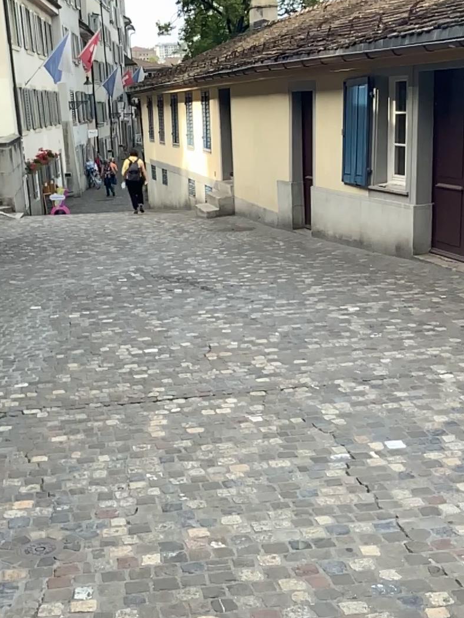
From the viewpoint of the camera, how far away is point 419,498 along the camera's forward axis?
420cm

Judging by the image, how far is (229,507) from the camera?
4168mm

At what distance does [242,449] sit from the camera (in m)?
4.87

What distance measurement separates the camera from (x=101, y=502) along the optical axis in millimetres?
4242
